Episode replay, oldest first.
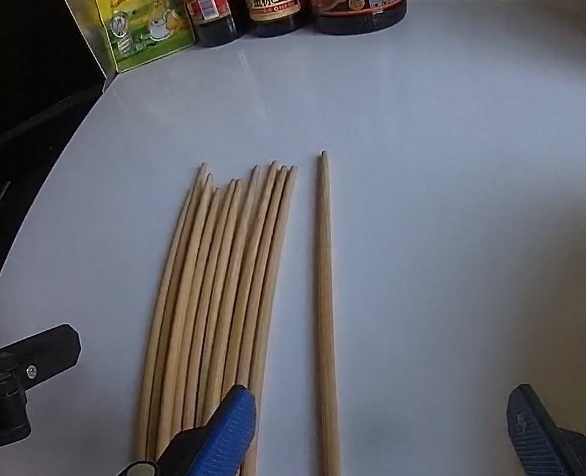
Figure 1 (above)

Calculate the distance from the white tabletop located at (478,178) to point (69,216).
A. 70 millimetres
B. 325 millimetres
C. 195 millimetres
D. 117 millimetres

B

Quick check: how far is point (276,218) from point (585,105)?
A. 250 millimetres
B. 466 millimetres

A

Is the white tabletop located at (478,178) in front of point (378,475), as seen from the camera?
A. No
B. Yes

A

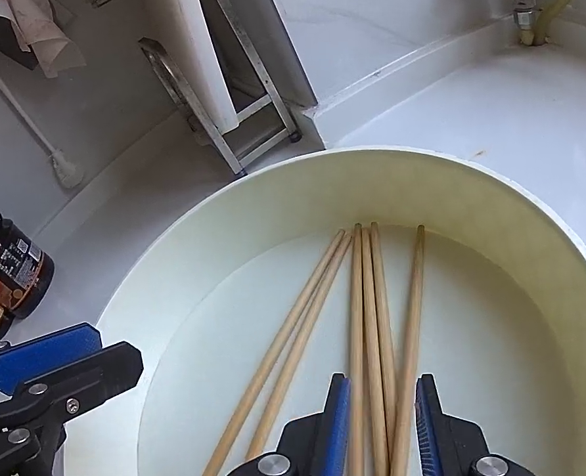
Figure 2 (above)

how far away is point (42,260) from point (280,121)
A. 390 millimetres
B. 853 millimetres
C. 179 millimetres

A

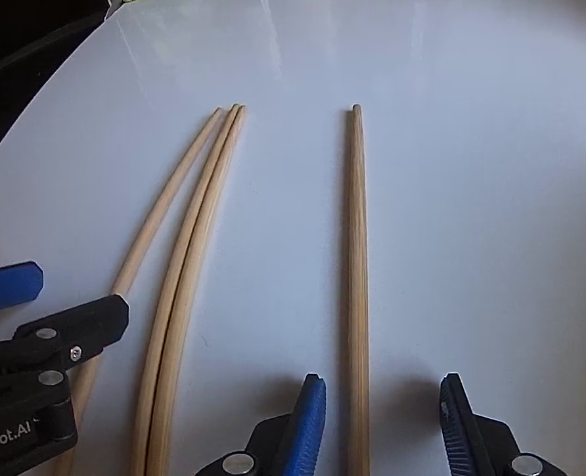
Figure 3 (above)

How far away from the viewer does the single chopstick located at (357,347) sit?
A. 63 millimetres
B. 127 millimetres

B

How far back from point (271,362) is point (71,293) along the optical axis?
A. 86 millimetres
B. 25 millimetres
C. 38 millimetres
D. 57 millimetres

C

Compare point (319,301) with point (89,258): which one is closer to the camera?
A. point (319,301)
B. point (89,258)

A

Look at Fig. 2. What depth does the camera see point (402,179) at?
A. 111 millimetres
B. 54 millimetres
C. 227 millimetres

C

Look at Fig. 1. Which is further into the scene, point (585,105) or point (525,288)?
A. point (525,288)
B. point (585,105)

B

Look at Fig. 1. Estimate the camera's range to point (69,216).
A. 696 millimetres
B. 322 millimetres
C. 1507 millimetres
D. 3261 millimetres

B

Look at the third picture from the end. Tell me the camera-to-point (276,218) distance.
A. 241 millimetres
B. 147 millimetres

A

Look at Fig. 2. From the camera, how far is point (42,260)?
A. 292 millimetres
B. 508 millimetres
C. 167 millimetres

B

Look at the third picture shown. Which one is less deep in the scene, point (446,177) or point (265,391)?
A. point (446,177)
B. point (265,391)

B

